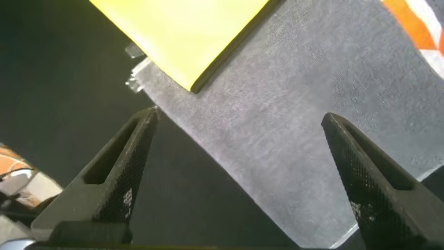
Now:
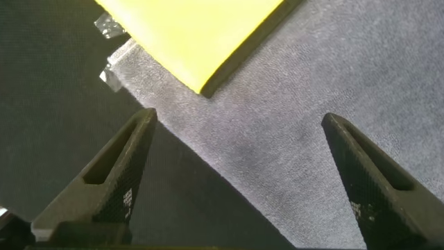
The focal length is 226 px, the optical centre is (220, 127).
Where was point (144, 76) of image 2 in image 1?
[155, 81]
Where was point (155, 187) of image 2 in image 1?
[159, 163]
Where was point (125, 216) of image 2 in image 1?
on the gripper
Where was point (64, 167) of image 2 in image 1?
[97, 146]
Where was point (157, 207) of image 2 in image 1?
[160, 180]
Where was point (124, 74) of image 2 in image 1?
[142, 80]
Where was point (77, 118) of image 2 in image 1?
[109, 110]
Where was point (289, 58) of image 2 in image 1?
[250, 67]
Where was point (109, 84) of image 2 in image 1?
[132, 86]
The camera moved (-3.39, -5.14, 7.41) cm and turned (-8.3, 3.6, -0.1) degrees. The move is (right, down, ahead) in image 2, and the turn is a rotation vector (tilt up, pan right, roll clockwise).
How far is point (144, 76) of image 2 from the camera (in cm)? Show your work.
In image 1: (155, 81)
Lens distortion: small
Without the rotation = (155, 81) rotated by (8.3, -3.6, 0.1) degrees = (136, 44)
Shift in y = 44 - 76 = -32 px
Pixels from centre = 44 - 127 = -83 px
Depth = (focal length * move down - pixels from centre * move ahead) / shift = (226 * (-5.14) - (-83) * 7.41) / (-32) = (-1161.64 - (-615.03)) / (-32) = -546.61 / (-32) = 17.1 cm
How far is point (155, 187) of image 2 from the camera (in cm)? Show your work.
In image 1: (159, 163)
Lens distortion: small
Without the rotation = (159, 163) rotated by (8.3, -3.6, 0.1) degrees = (144, 130)
Shift in y = 130 - 187 = -57 px
Pixels from centre = 130 - 127 = 3 px
Depth = (focal length * move down - pixels from centre * move ahead) / shift = (226 * (-5.14) - 3 * 7.41) / (-57) = (-1161.64 - 22.23) / (-57) = -1183.87 / (-57) = 20.8 cm
